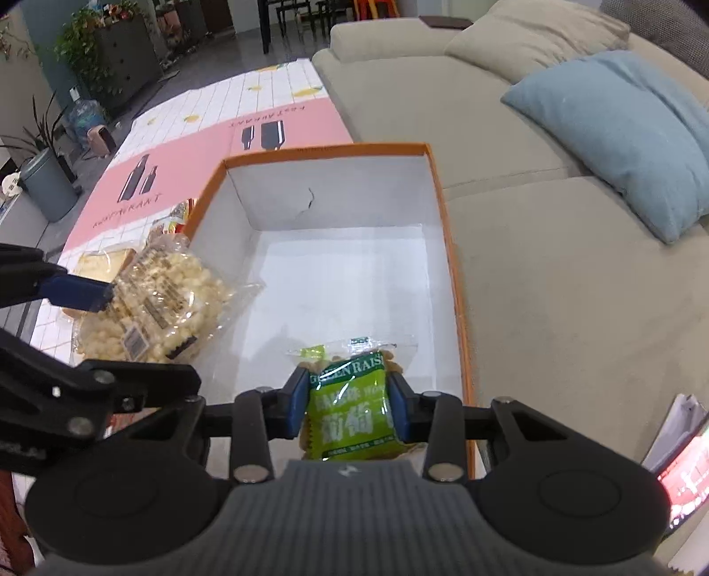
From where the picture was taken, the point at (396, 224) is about 38.1 cm away.
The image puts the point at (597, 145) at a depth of 36.3 cm.
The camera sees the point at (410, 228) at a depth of 37.8 cm.
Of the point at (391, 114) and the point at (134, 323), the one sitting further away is the point at (391, 114).
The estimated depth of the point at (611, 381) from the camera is 23.8 cm.
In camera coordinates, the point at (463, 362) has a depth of 17.0 cm.
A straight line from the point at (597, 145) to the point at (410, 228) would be 34.6 cm long.
